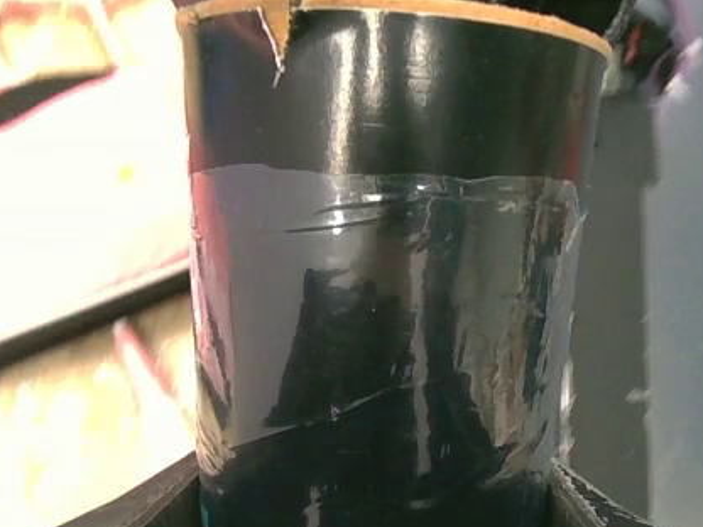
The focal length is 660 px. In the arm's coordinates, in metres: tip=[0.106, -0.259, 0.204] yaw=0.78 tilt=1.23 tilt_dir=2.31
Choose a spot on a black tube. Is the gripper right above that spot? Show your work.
Black tube: pixel (391, 146)
Where the gripper would land: (378, 463)
Error right in the picture ≈ -0.007 m
Error up in the picture ≈ 0.021 m
Picture right, in the arm's axes = (cos(yaw), sin(yaw)) = (cos(0.78), sin(0.78)) = (0.711, 0.703)
Picture up, in the arm's axes = (-sin(yaw), cos(yaw)) = (-0.703, 0.711)
Move = error right * picture right + error up * picture up = -0.007 * (0.711, 0.703) + 0.021 * (-0.703, 0.711) = (-0.020, 0.010) m
Goal = tip + move = (0.106, -0.259) + (-0.020, 0.010) = (0.086, -0.249) m
Distance to move = sqrt((-0.020)^2 + 0.010^2) = 0.022 m
Lined up (within 0.02 m)? 0.022 >= 0.02, so no
